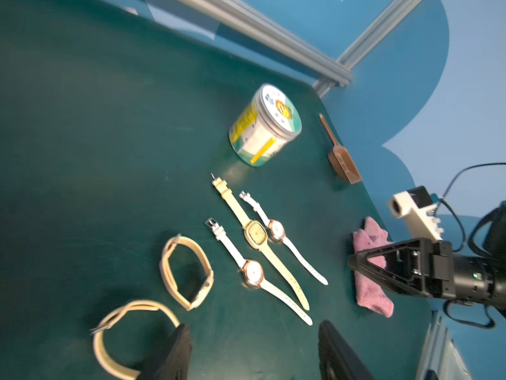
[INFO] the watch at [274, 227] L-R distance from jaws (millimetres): right by 31
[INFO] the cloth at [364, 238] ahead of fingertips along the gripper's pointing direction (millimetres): 312
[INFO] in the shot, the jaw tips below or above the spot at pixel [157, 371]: above
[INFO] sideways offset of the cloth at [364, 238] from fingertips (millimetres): right by 228
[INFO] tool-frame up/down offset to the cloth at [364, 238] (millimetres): down by 180
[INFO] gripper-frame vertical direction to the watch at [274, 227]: down
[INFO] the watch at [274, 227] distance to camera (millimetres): 332
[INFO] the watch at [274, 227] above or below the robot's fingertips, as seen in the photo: above
